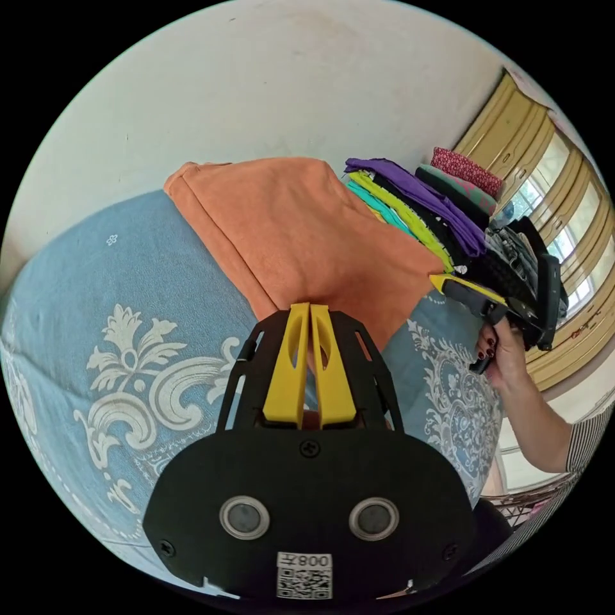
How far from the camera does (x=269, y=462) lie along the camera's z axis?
0.143ft

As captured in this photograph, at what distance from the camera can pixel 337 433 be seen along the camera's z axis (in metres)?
0.051

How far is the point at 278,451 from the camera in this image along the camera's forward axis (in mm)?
47

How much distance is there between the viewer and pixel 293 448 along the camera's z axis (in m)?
0.047

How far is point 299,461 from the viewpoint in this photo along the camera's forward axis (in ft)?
0.145

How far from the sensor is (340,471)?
4.1 centimetres
